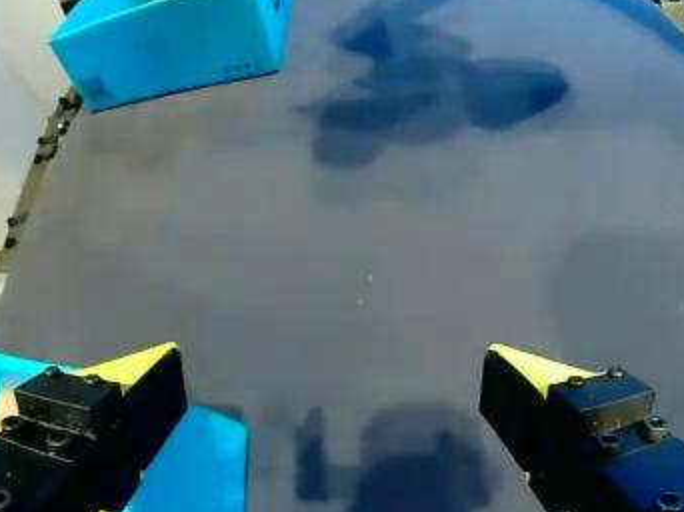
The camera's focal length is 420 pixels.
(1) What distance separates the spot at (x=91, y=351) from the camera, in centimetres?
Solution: Around 34.0 centimetres
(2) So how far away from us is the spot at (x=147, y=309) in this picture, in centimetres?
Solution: Around 35.5 centimetres
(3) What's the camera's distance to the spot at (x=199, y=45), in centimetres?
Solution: Around 44.5 centimetres
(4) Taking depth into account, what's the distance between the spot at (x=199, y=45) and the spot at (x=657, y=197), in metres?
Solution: Around 0.538 metres
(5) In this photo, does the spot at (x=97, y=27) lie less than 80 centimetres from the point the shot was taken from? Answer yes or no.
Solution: Yes
